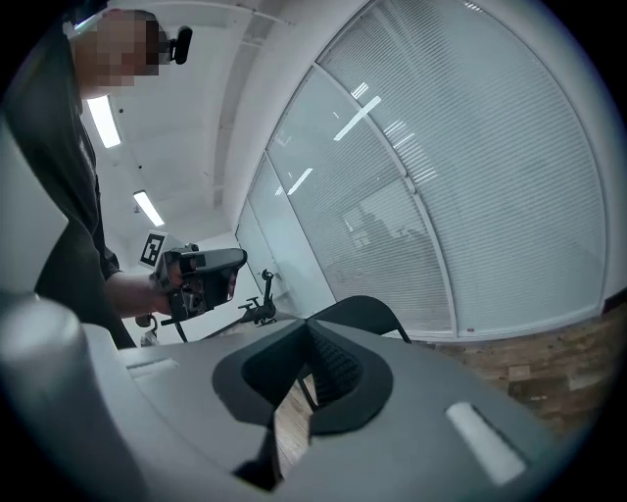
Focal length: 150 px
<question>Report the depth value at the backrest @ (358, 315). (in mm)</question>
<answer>Looks like 556 mm.</answer>
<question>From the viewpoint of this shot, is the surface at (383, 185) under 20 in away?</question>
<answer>no</answer>
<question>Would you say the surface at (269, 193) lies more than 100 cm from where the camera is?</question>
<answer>yes</answer>
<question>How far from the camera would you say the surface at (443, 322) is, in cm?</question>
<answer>Depth: 80.4 cm.</answer>
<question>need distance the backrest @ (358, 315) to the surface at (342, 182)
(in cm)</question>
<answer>Approximately 98.9 cm.</answer>
